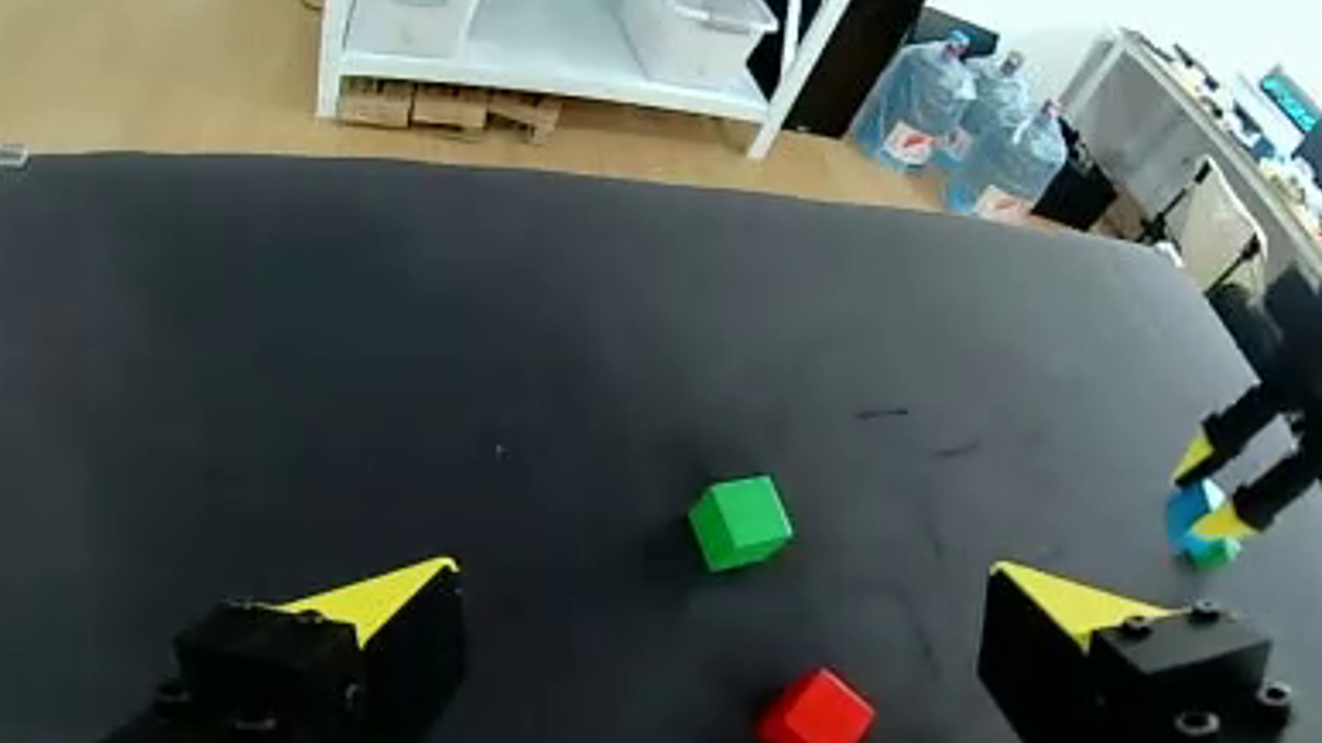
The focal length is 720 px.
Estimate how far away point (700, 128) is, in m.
1.925
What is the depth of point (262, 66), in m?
1.428
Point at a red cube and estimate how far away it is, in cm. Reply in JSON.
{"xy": [813, 724], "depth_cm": 24.2}
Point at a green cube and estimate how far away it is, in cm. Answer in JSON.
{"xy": [738, 518], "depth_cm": 29.4}
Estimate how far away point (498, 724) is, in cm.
22.4
